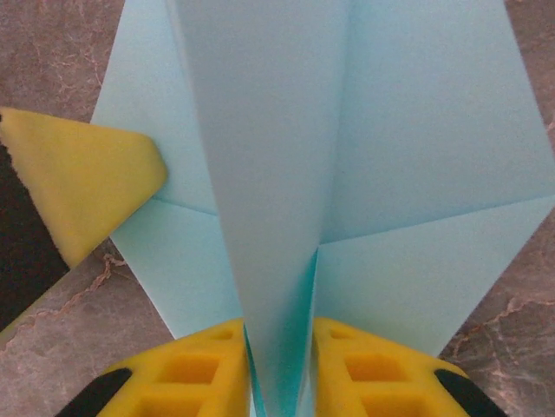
What's the depth of the surface at column 408, row 248 in this frame? Measure in cm.

Its depth is about 9.3cm.

What's the camera's distance to the surface at column 93, row 247? Measure in cm.

The camera is 7.6cm from the surface at column 93, row 247.

how far between the surface at column 408, row 248 and the surface at column 410, row 204
Measure in cm.

Around 1.2cm, point to point.

The surface at column 3, row 230 and the surface at column 458, row 297: which of them is farther from the lens?

It would be the surface at column 458, row 297.

